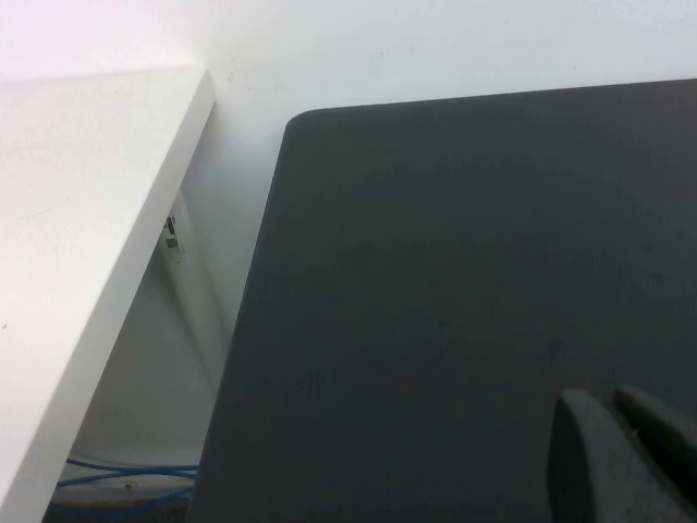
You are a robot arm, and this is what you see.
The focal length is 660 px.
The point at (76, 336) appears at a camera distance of 378 mm.
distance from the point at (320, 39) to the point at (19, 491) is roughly 450 mm
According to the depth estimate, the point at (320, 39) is 610 mm from the camera.
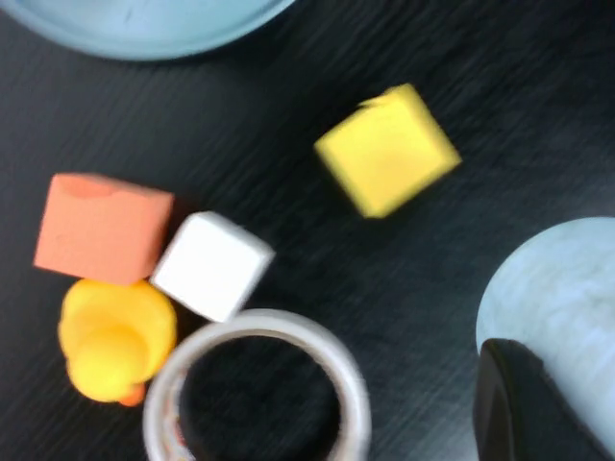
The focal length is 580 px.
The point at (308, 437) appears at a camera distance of 269 mm.
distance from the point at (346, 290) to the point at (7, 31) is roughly 195 mm
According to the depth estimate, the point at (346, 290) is 268 mm from the camera.
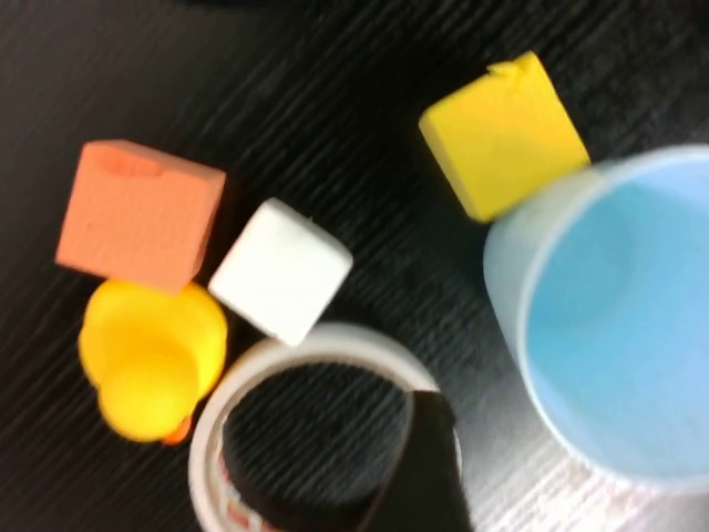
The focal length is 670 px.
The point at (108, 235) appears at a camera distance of 206 mm.
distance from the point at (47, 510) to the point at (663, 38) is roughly 284 mm
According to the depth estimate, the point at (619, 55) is 244 mm from the camera.
